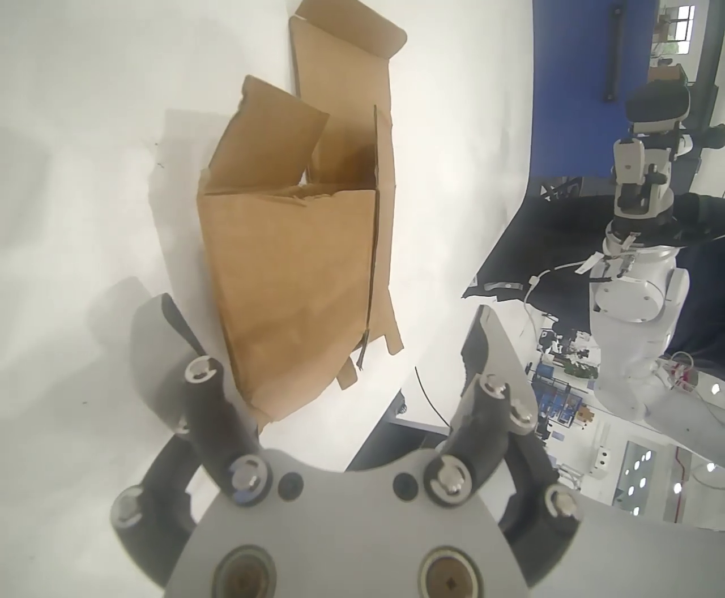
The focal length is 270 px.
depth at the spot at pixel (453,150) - 27.2 cm
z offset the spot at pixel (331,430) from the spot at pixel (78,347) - 13.5 cm
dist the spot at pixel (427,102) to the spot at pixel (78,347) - 28.0 cm
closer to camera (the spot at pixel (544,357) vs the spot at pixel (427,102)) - the spot at pixel (427,102)
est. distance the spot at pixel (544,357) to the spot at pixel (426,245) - 730.9 cm
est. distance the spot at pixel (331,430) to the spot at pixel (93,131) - 24.1 cm
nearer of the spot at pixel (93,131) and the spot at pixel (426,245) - the spot at pixel (93,131)
